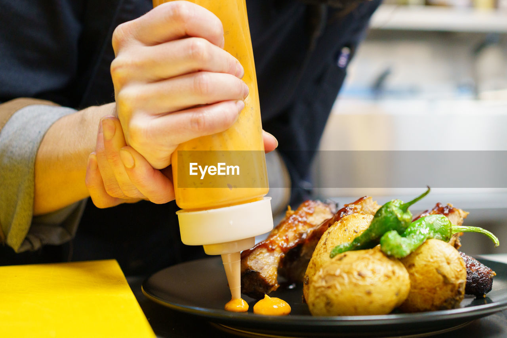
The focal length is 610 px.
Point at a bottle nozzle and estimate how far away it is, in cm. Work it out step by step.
Location: (231, 260)
Opposite edges: (229, 241), (236, 298)
Apparent span = sqrt((236 - 229)**2 + (298 - 241)**2) = 57 px
Actual span ~ 3.9 cm
Depth = focal length * actual span / apparent span = 610 * 3.9 / 57 = 41.7 cm
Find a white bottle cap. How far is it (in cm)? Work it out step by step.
Location: (226, 232)
Opposite edges: (183, 241), (272, 223)
Apparent span = sqrt((272 - 183)**2 + (241 - 223)**2) = 91 px
Actual span ~ 5.9 cm
Depth = focal length * actual span / apparent span = 610 * 5.9 / 91 = 39.5 cm
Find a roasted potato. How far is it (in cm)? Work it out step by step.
Location: (358, 285)
Opposite edges: (308, 294), (407, 275)
Apparent span = sqrt((407 - 308)**2 + (294 - 275)**2) = 101 px
Actual span ~ 6.0 cm
Depth = focal length * actual span / apparent span = 610 * 6.0 / 101 = 36.2 cm
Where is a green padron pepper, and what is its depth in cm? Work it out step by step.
Location: (425, 233)
Opposite edges: (380, 243), (494, 235)
Apparent span = sqrt((494 - 380)**2 + (243 - 235)**2) = 114 px
Actual span ~ 7.3 cm
Depth = focal length * actual span / apparent span = 610 * 7.3 / 114 = 39.1 cm
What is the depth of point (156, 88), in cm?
38.3
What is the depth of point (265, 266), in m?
0.473
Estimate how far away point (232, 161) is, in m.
0.393
